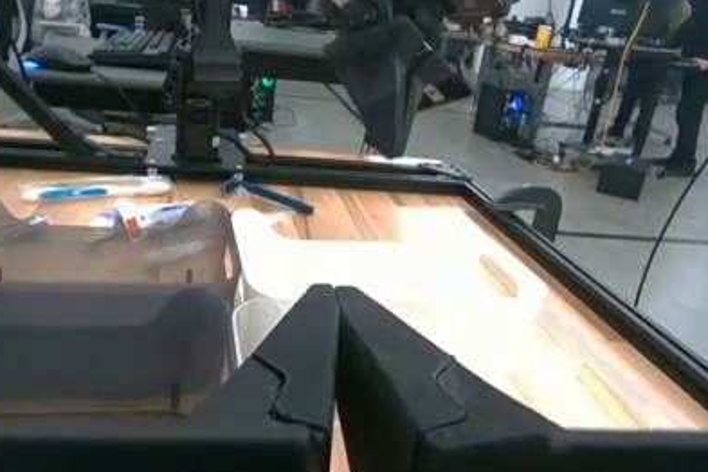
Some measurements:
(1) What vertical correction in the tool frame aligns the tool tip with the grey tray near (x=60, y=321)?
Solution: Down 12.1cm.
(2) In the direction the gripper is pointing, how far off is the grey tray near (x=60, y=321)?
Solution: 18.6cm.
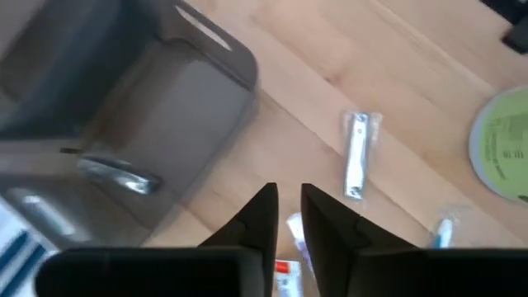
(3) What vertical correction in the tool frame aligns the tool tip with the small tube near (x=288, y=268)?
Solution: Down 12.2cm.
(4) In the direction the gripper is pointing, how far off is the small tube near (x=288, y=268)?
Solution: 8.9cm.
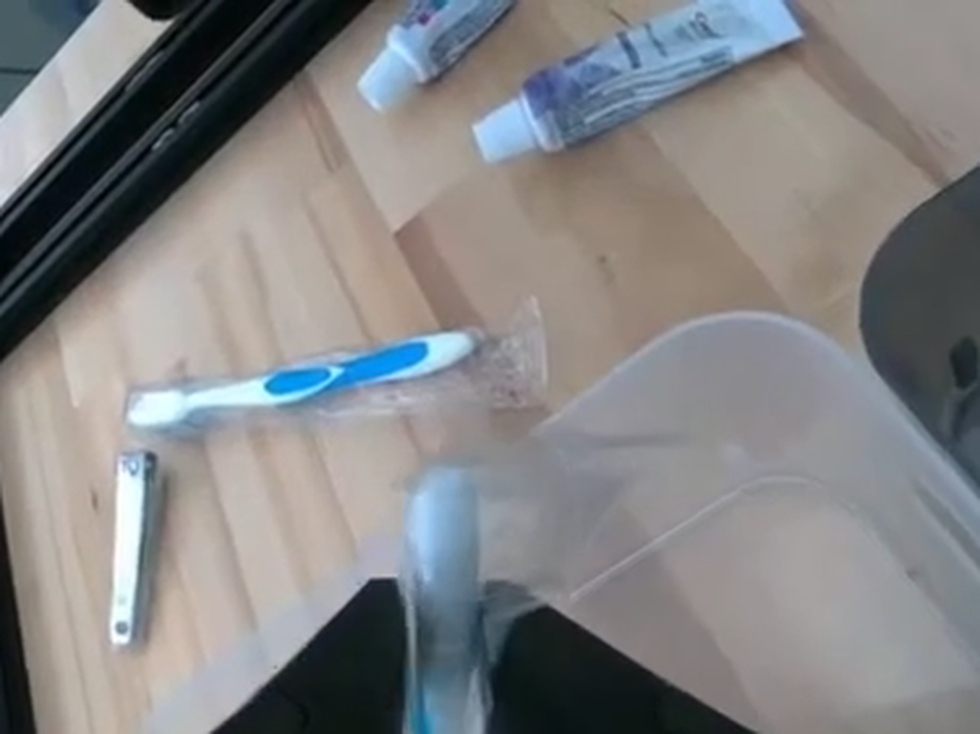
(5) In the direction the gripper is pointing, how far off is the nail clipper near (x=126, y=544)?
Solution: 23.3cm.
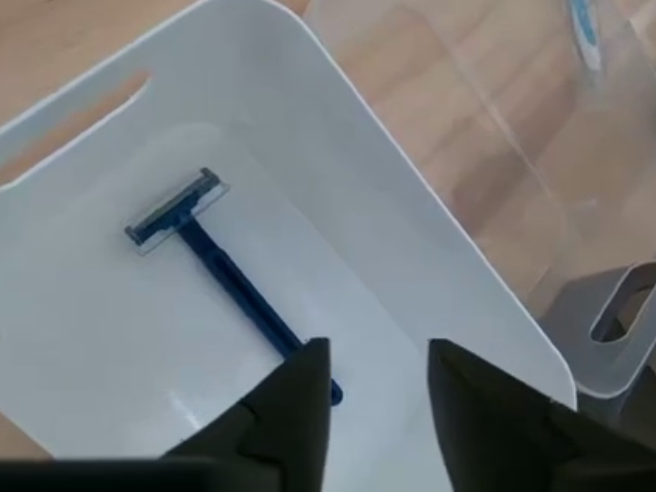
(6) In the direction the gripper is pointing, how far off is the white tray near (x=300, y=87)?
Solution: 8.7cm.
